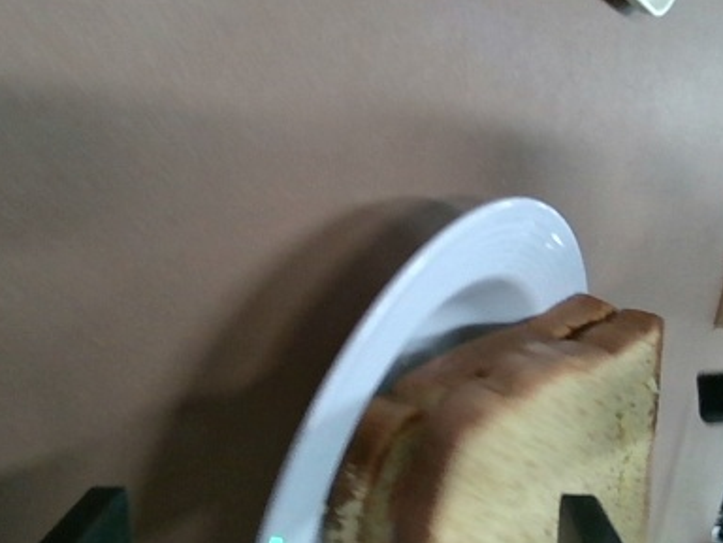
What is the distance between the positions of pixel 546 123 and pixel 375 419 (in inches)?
6.56

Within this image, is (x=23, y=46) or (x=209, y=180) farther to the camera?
(x=209, y=180)

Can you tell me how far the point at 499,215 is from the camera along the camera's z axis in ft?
0.788

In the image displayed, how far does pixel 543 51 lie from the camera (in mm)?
314

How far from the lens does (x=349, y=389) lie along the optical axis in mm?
197

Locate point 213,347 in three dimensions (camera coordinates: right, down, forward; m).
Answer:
(-0.040, 0.021, 0.202)

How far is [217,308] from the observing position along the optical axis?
0.653ft

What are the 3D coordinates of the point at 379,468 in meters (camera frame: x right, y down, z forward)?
(0.006, 0.066, 0.245)

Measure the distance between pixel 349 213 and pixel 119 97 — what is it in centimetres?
9.2

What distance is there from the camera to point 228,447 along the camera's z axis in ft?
0.714

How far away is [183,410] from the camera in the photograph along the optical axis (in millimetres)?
199

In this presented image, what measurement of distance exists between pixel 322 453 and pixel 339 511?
62mm

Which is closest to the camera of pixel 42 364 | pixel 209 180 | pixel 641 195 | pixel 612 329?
pixel 42 364

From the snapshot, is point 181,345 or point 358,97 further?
point 358,97

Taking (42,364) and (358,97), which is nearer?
(42,364)

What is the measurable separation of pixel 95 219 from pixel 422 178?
13.1 centimetres

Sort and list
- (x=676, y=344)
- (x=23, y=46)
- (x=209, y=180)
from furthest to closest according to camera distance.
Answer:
(x=676, y=344), (x=209, y=180), (x=23, y=46)

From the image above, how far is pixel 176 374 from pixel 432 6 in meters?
0.144

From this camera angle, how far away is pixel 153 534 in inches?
7.94

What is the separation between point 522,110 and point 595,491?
0.160m

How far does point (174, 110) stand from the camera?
0.171 m

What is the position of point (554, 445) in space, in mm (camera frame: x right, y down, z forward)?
(68, 61, 255)

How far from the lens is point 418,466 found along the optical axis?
227 mm
